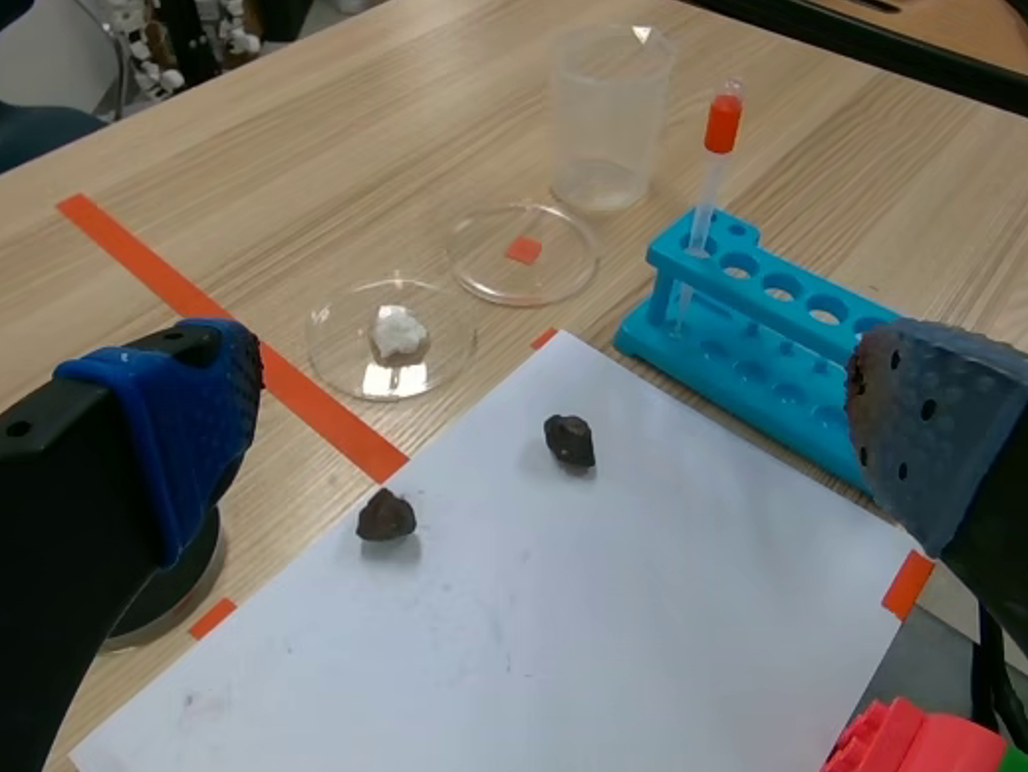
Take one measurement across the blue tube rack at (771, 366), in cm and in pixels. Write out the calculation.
Real span ≈ 7.5 cm
Edges: (733, 411), (811, 275)
Apparent span = √((811 - 733)² + (411 - 275)²) = 157 px
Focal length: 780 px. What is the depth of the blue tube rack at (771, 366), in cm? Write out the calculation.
Depth = focal length × real span / apparent span = 780 × 7.5 / 157 = 37.3 cm
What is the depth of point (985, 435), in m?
0.086
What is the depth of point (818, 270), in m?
0.471
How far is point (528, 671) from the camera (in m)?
0.308
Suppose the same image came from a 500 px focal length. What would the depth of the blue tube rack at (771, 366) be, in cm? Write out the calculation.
Depth = focal length × real span / apparent span = 500 × 7.5 / 157 = 23.9 cm
